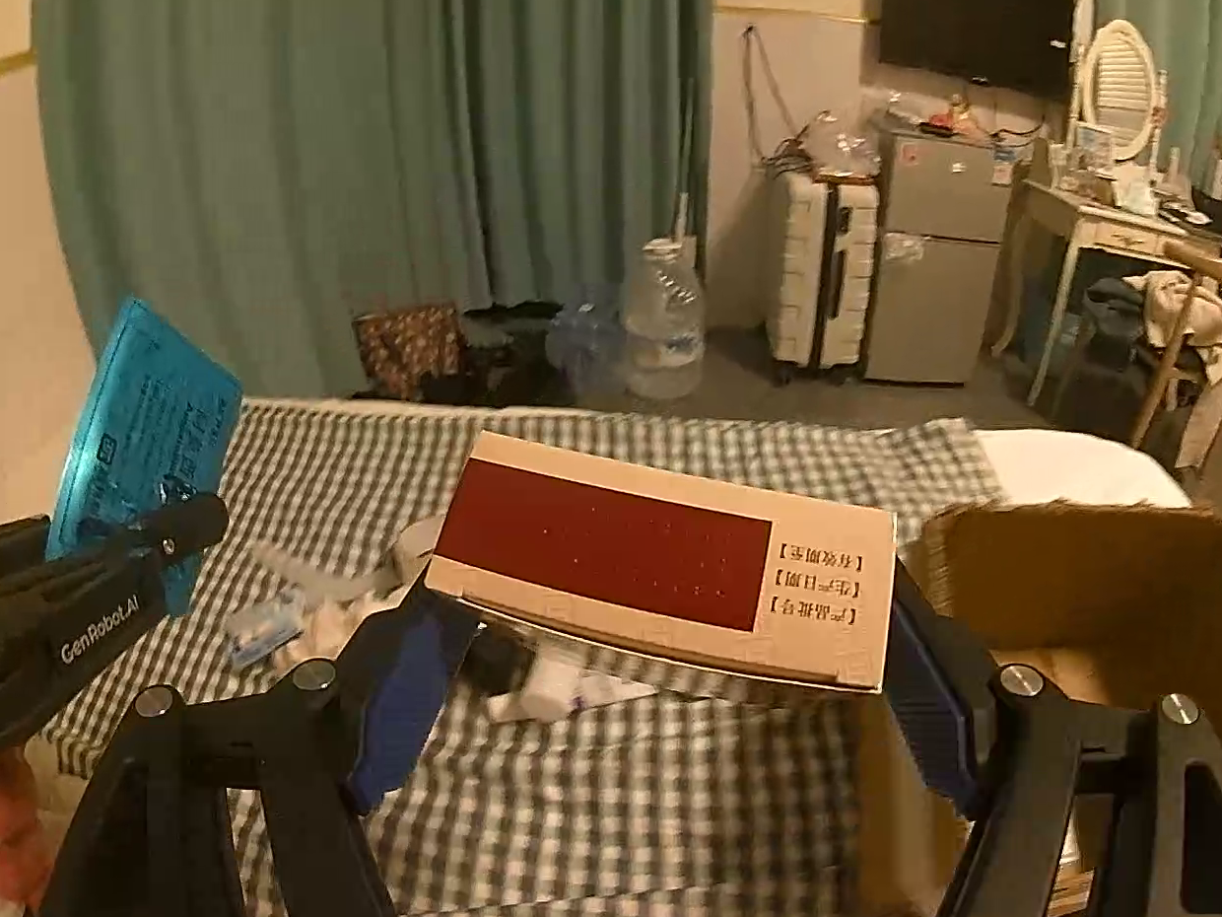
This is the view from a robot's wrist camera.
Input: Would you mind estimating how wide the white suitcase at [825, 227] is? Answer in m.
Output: 0.300
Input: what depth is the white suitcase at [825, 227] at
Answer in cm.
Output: 165.9
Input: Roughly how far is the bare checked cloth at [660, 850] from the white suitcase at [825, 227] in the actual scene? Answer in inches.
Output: 63.9
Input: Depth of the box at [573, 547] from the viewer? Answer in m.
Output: 0.091
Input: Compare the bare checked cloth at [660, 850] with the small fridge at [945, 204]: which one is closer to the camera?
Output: bare checked cloth
